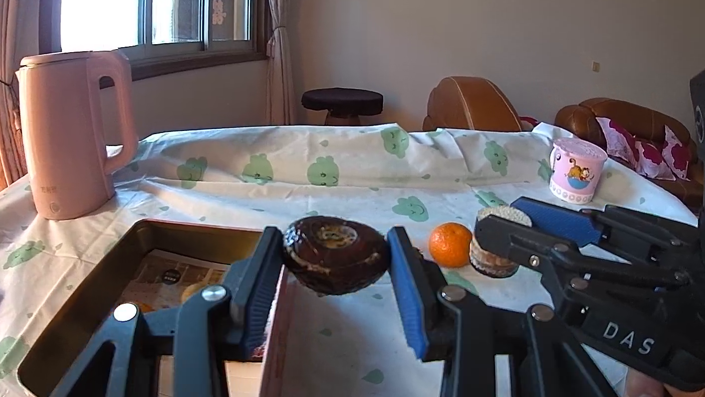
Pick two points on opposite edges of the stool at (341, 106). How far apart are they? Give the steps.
True size ~ 57.2 cm
Opposite edges: (302, 106), (382, 107)
Size in pixels = sqrt((382 - 302)**2 + (107 - 106)**2) = 80 px
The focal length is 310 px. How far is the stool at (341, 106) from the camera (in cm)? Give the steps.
Depth = focal length * true size / size in pixels = 310 * 57.2 / 80 = 221.7 cm
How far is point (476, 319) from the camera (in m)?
0.064
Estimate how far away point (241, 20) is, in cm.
210.1
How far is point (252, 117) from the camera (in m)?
2.218
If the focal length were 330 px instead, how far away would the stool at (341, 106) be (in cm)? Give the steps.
Depth = focal length * true size / size in pixels = 330 * 57.2 / 80 = 235.9 cm
